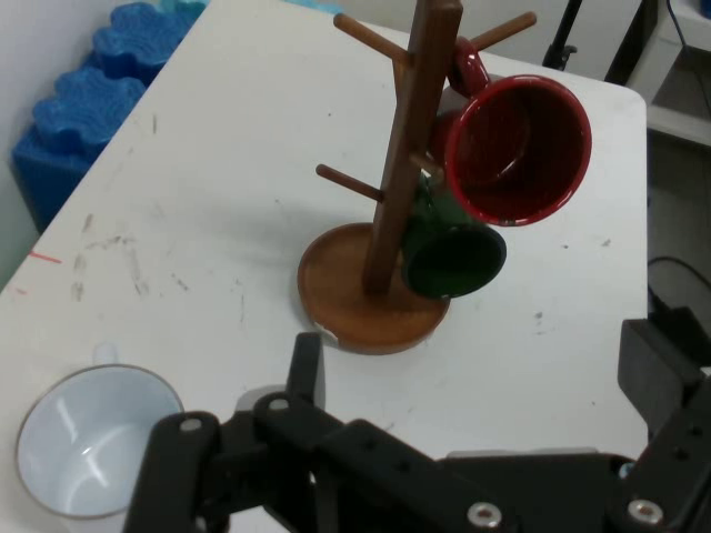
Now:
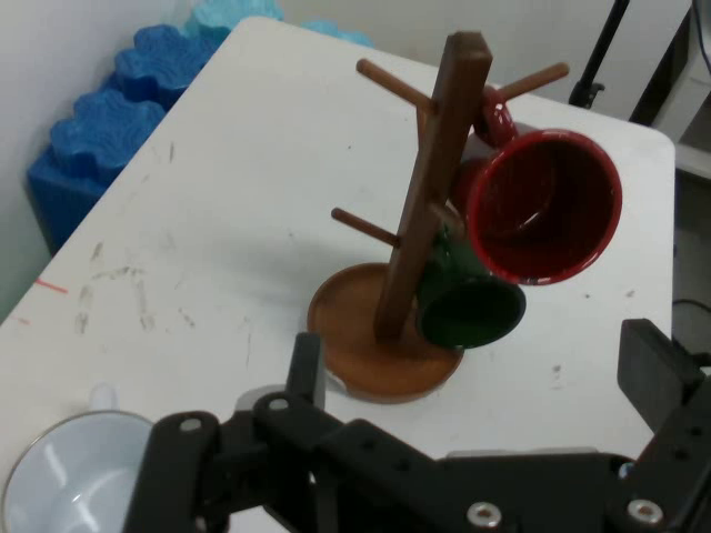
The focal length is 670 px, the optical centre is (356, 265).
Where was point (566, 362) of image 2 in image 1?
[547, 309]
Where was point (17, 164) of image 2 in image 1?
[2, 144]
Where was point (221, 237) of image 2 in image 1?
[209, 204]
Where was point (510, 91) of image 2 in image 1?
[482, 41]
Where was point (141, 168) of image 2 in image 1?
[126, 141]
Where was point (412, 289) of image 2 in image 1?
[397, 242]
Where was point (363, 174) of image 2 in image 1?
[345, 140]
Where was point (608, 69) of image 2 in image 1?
[578, 31]
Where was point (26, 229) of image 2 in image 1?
[14, 209]
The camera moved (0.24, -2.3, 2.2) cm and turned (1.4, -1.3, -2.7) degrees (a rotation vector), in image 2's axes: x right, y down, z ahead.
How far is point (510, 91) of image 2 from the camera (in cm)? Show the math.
Match in image 1: (482, 41)
Lens distortion: small
Corrected for the turn = (482, 41) rotated by (-1.4, 1.3, 2.7) degrees = (507, 65)
Parallax in y = 65 − 91 = -26 px
Pixels from centre = 65 − 265 = -200 px
Depth = (focal length × move down − pixels from centre × move ahead) ÷ parallax = (670 × (-2.3) − (-200) × 2.2) ÷ (-26) = (-1541 − (-440)) ÷ (-26) = -1101 ÷ (-26) = 42.3 cm
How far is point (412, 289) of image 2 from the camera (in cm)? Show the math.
Match in image 1: (397, 242)
Lens distortion: small
Corrected for the turn = (397, 242) rotated by (-1.4, 1.3, 2.7) degrees = (413, 261)
Parallax in y = 261 − 289 = -28 px
Pixels from centre = 261 − 265 = -4 px
Depth = (focal length × move down − pixels from centre × move ahead) ÷ parallax = (670 × (-2.3) − (-4) × 2.2) ÷ (-28) = (-1541 − (-8.8)) ÷ (-28) = -1532.2 ÷ (-28) = 54.7 cm
